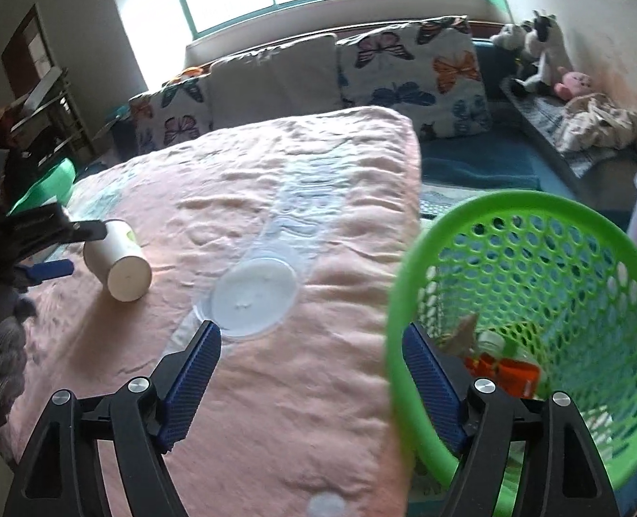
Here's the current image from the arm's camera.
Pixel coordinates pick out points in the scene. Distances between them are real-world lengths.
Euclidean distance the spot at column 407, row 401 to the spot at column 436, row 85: 1087 mm
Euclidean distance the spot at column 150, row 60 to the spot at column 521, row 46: 1953 mm
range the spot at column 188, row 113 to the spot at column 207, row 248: 1167 mm
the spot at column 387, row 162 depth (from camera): 325 mm
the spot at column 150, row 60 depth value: 1271 mm
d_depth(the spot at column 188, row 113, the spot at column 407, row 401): 991 mm
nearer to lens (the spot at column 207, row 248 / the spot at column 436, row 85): the spot at column 207, row 248
